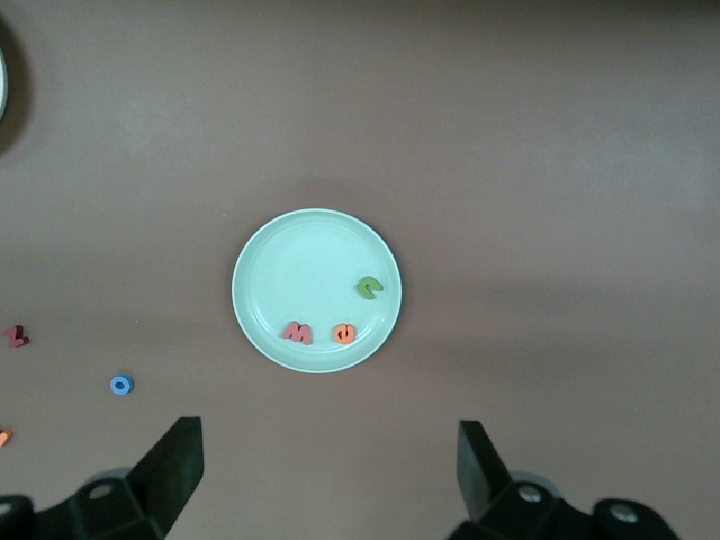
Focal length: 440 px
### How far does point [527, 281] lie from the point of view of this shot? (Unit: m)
It's 0.534 metres away.

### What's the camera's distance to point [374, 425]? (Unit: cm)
Close to 56.8 centimetres.

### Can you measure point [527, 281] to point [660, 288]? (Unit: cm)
About 16.9 centimetres, straight-line.

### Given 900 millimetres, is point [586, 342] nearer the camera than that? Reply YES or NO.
YES

